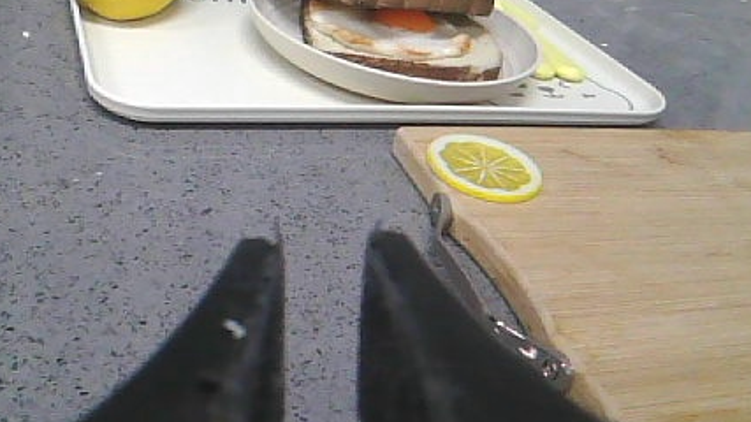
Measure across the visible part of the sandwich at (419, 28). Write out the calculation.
True size ≈ 13.7 cm
Endpoints: (300, 12), (493, 39)
Size in the image = sqrt((493 - 300)^2 + (39 - 12)^2) = 195 px
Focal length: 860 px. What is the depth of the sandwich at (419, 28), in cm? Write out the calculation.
Distance = focal length * true size / size in the image = 860 * 13.7 / 195 = 60.4 cm
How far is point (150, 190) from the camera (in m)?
0.393
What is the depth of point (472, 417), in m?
0.072
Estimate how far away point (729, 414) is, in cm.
31.1
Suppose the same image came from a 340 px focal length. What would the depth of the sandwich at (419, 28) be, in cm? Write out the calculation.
Distance = focal length * true size / size in the image = 340 * 13.7 / 195 = 23.9 cm
